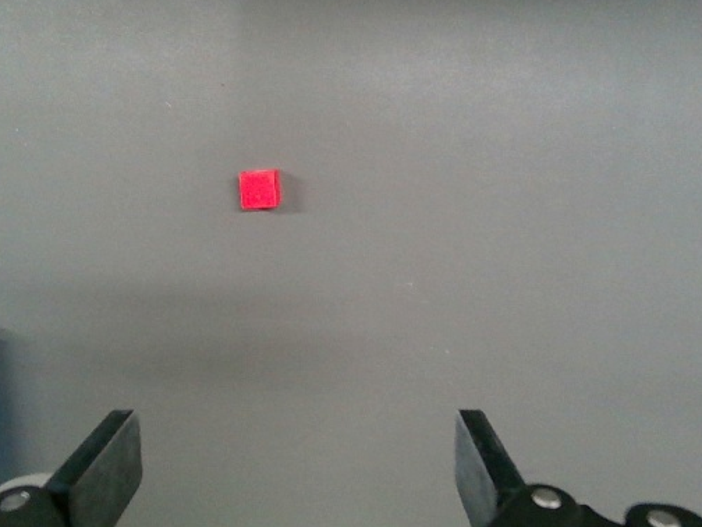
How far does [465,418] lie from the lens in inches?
5.74

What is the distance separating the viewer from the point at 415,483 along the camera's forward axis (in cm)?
64.4

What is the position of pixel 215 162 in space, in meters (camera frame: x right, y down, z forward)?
(-0.145, -0.107, 0.563)

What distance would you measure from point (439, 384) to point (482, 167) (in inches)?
9.59

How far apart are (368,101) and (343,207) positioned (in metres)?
0.11

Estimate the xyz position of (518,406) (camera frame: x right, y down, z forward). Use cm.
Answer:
(18.9, 16.1, 62.4)

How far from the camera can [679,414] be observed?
0.63 meters

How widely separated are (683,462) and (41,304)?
0.75 metres

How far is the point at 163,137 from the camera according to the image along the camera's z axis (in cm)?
55.7

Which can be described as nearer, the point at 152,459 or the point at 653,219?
the point at 653,219

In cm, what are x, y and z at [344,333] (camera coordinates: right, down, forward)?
(-0.8, 7.8, 60.6)

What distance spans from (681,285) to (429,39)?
0.38 metres

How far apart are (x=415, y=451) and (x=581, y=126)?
1.312 feet

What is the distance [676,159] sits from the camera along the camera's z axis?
1.862 feet

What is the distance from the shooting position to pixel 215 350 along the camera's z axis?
0.61 meters

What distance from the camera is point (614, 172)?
22.42 inches

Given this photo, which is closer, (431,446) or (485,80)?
(485,80)

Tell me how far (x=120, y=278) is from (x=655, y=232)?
582 millimetres

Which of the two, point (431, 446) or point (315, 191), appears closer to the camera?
point (315, 191)

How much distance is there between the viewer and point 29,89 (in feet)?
1.79

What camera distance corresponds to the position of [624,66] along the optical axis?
1.796 feet
